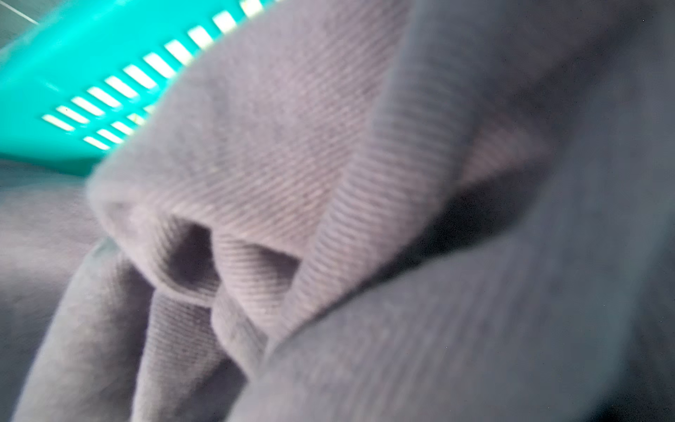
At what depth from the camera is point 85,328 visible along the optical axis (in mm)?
76

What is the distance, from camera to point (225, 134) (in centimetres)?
5.5

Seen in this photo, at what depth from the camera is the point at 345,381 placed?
47mm

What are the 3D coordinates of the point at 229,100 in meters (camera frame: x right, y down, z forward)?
(-0.027, -0.026, 0.057)

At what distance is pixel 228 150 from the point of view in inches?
2.15

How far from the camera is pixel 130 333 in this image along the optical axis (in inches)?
3.18

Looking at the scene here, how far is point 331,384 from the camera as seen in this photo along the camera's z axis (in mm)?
48

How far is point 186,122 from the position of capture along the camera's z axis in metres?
0.057

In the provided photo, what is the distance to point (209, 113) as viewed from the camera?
57 mm

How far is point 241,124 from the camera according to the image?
5.5cm
